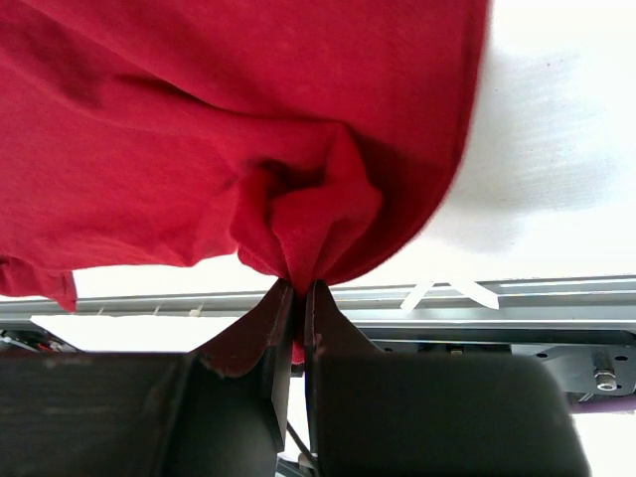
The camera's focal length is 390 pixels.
[INFO] camera range to the metal rail at (518, 298): 238 mm
[INFO] depth at the red t-shirt at (298, 219): 139 mm
[INFO] distance from camera to the point at (180, 225): 236 mm
[INFO] the metal rail at (518, 298) distance from the point at (78, 294): 394 mm
